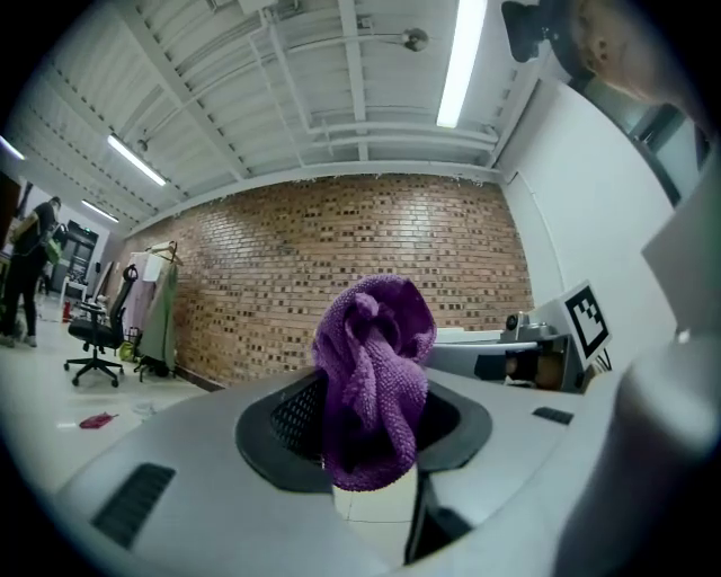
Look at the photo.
What's the depth of the point at (231, 238) in this frame? Measure in metres.
Approximately 1.66 metres
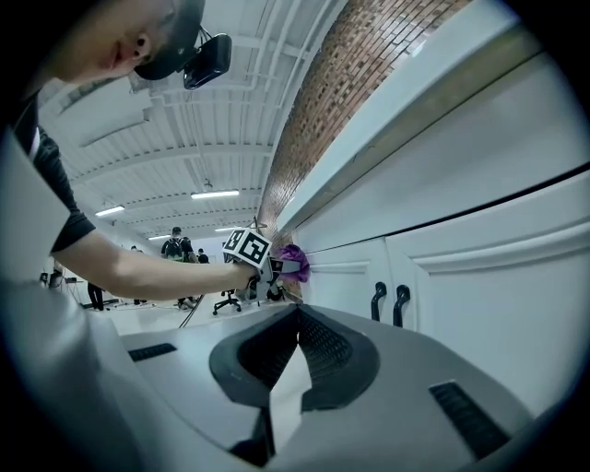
What's the depth of the point at (257, 120) in this frame? Measure in metres.
Approximately 1.83 metres
